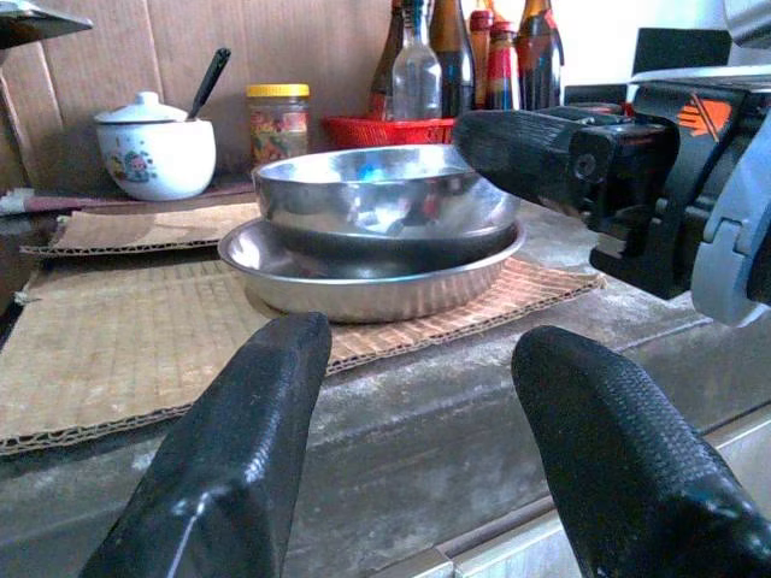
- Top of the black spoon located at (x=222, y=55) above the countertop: 0.139m
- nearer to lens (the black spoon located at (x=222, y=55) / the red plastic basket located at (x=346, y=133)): the black spoon
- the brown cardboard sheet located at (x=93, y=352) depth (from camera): 0.213m
